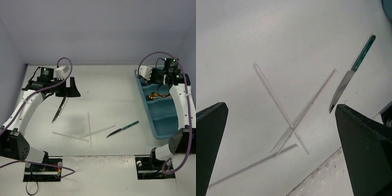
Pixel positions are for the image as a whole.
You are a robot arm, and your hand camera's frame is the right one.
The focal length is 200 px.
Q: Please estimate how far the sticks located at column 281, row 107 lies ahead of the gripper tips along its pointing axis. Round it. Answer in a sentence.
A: Along the gripper's pointing direction, the sticks located at column 281, row 107 lies ahead of the fingertips by 13 cm.
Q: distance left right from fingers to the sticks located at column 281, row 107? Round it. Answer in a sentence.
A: The lateral offset of the sticks located at column 281, row 107 from the gripper fingertips is 1 cm to the left.
